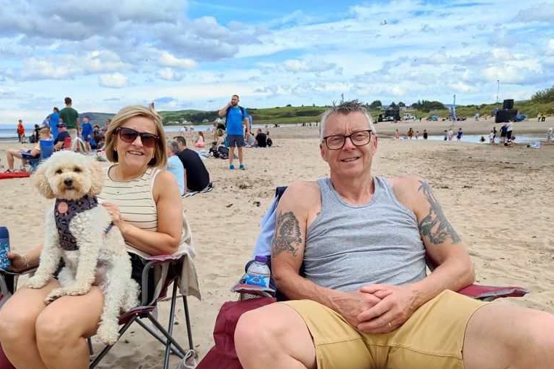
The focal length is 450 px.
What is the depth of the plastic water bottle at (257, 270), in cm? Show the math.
Endpoints: (257, 255), (257, 286)
Physical span ≈ 15.9 cm
Span in pixels = 286 - 255 = 31 px
Depth = focal length · physical span / span in pixels = 450 · 15.9 / 31 = 230.8 cm
